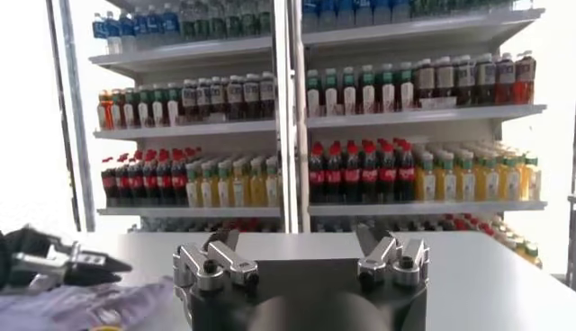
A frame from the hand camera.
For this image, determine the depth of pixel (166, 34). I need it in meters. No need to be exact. 1.30 meters
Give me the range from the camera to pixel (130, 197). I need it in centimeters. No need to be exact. 136 centimeters
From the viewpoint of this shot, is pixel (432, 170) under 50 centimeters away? Nope
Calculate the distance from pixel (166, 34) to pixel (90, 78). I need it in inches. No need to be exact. 42 inches
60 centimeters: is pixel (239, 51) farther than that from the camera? Yep
